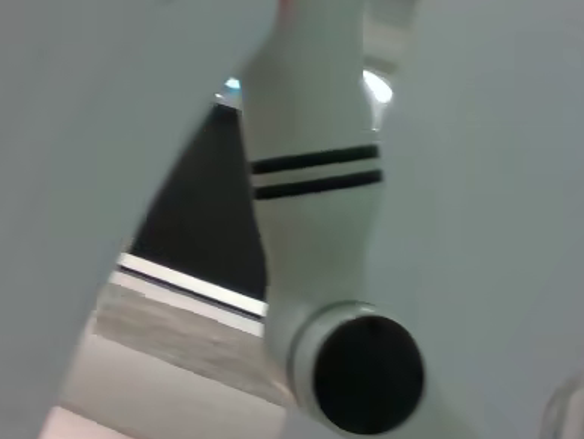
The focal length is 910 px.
the point at (451, 229) compared to the point at (251, 23), nearer: the point at (251, 23)
d_depth(the point at (203, 35), the point at (73, 68)): 5 cm
more distant of the point at (126, 174) / the point at (468, 277): the point at (468, 277)
camera depth of the point at (149, 191): 31 cm
